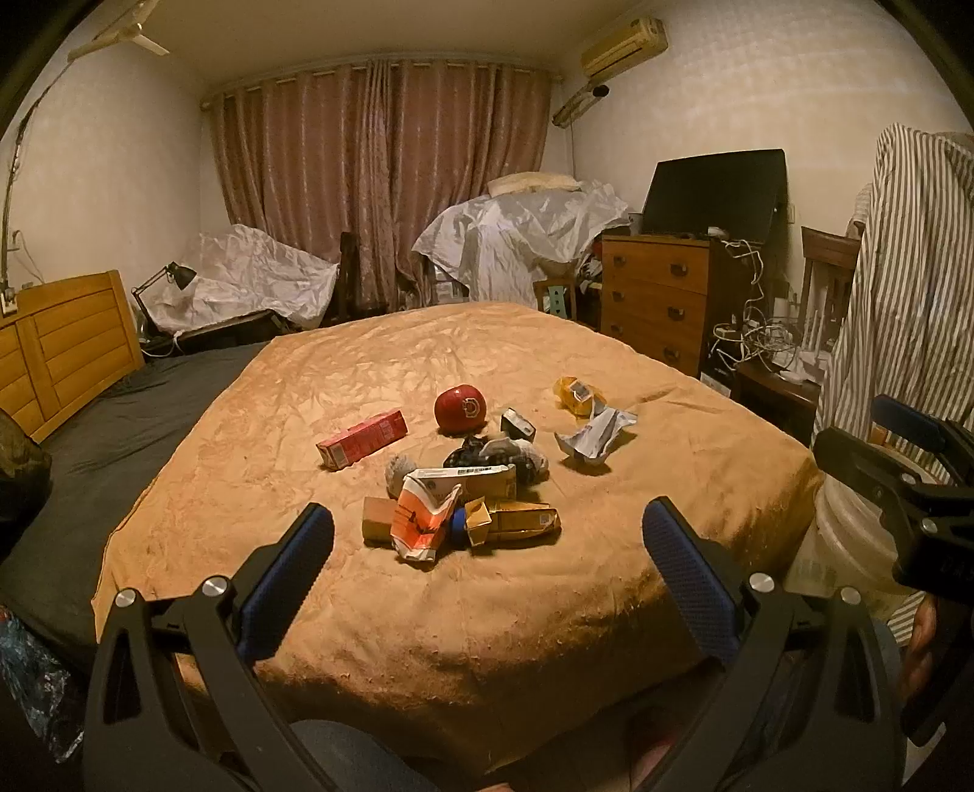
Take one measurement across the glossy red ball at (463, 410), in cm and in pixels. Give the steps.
Actual span ≈ 7.7 cm
Edge pixels: (435, 420), (485, 403)
Span in the image = sqrt((485 - 435)^2 + (420 - 403)^2) = 53 px
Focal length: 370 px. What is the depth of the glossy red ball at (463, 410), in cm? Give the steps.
Distance = focal length * actual span / span in the image = 370 * 7.7 / 53 = 53.8 cm
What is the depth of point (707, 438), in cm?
47.9
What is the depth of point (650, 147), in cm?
170.7
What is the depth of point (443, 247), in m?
2.242
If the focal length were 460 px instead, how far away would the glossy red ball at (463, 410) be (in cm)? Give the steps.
Distance = focal length * actual span / span in the image = 460 * 7.7 / 53 = 66.8 cm
